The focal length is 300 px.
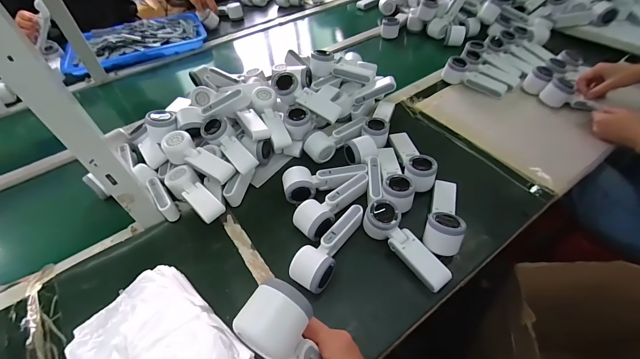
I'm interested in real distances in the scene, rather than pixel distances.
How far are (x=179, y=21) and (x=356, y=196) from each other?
1.08 metres

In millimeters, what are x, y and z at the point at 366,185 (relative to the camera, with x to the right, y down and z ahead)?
(90, 12, 585)

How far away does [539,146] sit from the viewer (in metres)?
0.71

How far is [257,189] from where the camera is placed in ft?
2.01

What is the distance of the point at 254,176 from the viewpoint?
63.7 centimetres

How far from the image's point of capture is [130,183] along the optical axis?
1.608 ft

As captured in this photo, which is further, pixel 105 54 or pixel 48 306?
pixel 105 54

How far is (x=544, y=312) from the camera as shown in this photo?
1.11 meters

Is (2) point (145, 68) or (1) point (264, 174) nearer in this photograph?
(1) point (264, 174)

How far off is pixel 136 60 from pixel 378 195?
95.4cm

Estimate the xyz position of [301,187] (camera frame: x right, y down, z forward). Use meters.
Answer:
(-0.036, 0.015, 0.561)

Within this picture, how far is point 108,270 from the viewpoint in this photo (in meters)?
0.51

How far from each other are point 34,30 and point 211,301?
1.09 meters

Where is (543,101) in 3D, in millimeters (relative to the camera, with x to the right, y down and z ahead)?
(533, -186, 715)

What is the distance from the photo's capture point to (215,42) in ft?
3.56

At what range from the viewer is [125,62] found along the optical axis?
0.99 metres

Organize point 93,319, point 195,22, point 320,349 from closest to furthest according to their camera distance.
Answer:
1. point 320,349
2. point 93,319
3. point 195,22

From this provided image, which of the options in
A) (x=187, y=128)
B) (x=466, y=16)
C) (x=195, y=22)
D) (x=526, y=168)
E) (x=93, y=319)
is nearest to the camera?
(x=93, y=319)

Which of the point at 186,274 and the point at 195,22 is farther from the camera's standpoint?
the point at 195,22

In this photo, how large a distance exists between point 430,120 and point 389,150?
0.17m

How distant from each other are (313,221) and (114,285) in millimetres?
347

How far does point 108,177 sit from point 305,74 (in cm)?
45.4

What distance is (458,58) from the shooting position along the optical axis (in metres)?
0.80
